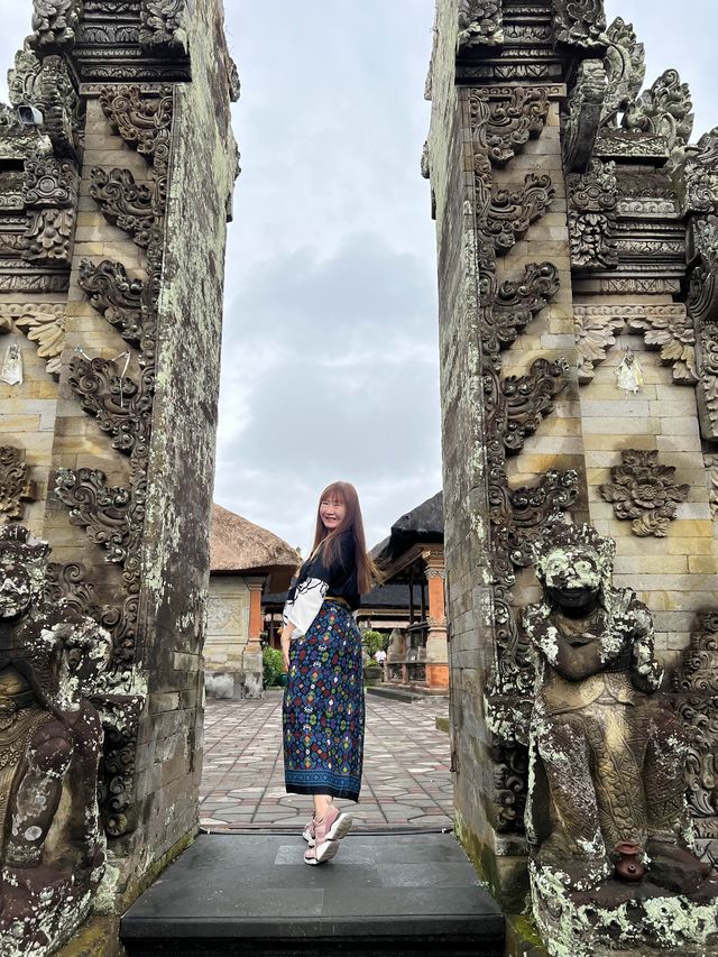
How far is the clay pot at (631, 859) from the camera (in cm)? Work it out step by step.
Endpoints: (629, 841), (629, 882)
Physical size ≈ 15.7 cm
Apparent size = 882 - 841 = 41 px
Focal length ≈ 710 px
Depth = focal length * physical size / apparent size = 710 * 15.7 / 41 = 271.9 cm
